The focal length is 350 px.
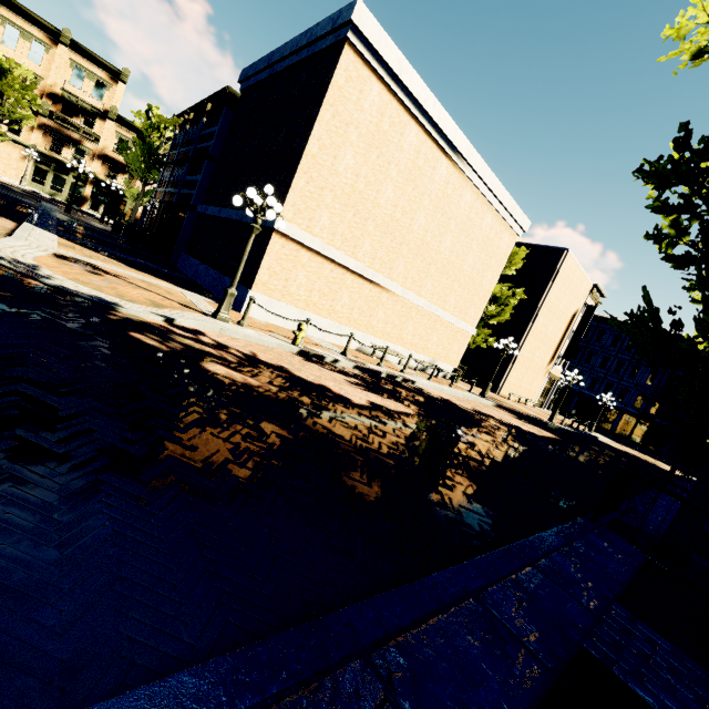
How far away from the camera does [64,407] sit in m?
3.13

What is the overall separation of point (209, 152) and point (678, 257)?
67.1 ft

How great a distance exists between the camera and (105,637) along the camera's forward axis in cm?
160

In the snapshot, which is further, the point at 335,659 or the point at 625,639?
the point at 625,639

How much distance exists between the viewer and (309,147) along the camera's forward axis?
11836 millimetres

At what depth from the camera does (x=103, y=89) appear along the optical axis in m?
37.5

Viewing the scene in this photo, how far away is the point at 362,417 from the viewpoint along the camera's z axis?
6699 mm

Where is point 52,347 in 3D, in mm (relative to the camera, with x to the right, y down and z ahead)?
(-3539, -84, 4156)

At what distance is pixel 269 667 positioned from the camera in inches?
63.4

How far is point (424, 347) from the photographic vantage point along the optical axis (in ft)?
63.7

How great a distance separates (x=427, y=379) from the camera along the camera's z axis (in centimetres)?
1647

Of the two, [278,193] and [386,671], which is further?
[278,193]

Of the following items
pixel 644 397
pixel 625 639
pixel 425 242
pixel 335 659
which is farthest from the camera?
pixel 644 397

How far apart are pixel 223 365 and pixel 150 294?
4.34 m

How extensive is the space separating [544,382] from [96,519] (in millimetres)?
35129

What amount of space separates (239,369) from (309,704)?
5332 mm

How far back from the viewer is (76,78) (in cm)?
3603

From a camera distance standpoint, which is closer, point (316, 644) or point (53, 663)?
point (53, 663)

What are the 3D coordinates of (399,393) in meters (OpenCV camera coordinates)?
(1.36, 1.19, 10.73)

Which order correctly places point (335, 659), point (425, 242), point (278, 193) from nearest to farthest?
point (335, 659) → point (278, 193) → point (425, 242)

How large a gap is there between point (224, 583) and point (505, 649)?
6.13 ft

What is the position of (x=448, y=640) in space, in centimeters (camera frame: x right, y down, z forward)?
(58, 177, 220)

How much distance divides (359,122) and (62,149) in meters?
41.6
